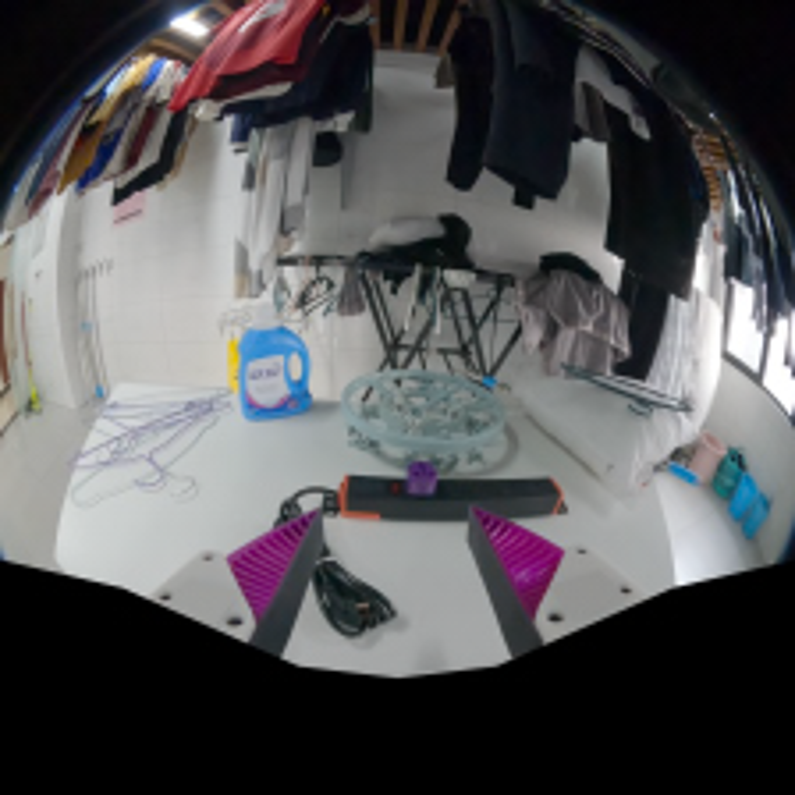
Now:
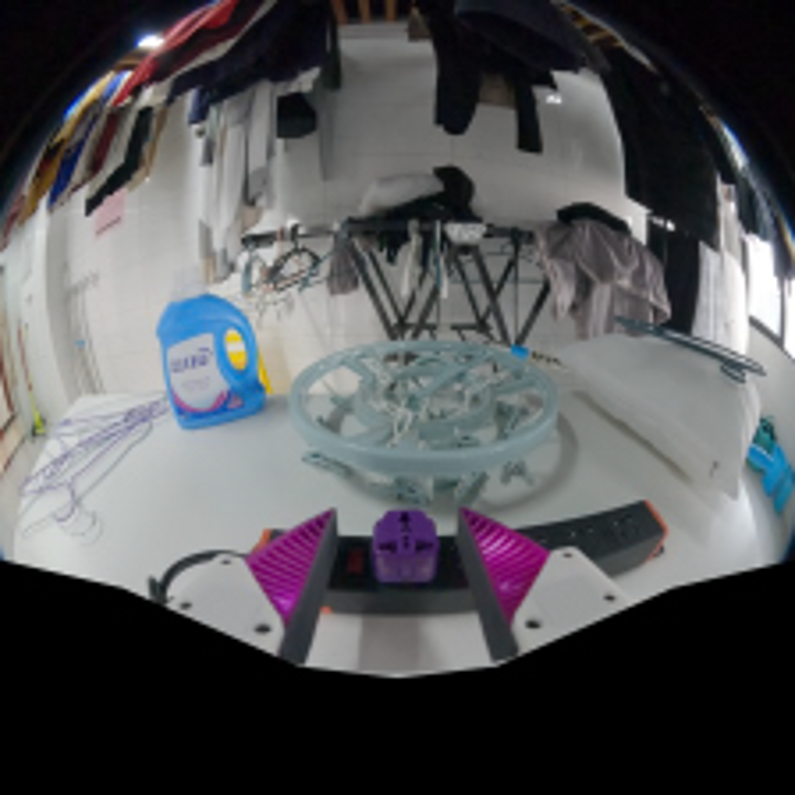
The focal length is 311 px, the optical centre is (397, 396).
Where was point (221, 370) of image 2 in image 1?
[286, 381]
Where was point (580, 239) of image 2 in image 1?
[554, 290]
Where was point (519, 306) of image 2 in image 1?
[496, 341]
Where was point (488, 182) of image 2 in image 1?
[483, 224]
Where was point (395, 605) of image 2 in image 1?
[414, 509]
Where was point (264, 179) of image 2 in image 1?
[299, 215]
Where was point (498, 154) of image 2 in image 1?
[497, 199]
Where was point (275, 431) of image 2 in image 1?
[323, 425]
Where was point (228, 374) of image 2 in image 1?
[290, 383]
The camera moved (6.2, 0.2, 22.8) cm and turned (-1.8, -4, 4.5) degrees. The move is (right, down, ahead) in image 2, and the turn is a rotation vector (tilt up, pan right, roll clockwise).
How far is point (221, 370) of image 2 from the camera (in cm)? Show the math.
Same point in image 1: (286, 381)
Lens distortion: too large to triangulate
Estimated depth ≈ 38.3 cm
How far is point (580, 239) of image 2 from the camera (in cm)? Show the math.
Same point in image 1: (554, 290)
Lens distortion: too large to triangulate
Estimated depth ≈ 76.6 cm
